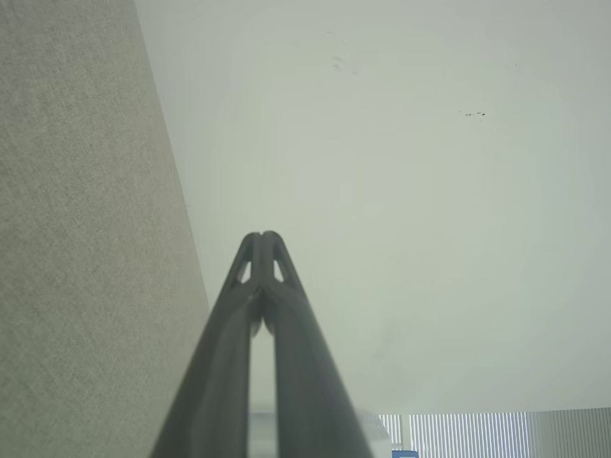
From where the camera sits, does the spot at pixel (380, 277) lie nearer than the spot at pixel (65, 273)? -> no
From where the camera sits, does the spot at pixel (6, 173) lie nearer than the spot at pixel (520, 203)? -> yes
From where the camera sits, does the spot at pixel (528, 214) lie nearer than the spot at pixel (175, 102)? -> no
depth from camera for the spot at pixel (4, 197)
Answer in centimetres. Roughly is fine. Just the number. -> 14
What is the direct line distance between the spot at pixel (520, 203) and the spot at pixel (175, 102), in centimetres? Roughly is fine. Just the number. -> 68
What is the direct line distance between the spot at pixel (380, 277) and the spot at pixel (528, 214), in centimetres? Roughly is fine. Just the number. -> 32
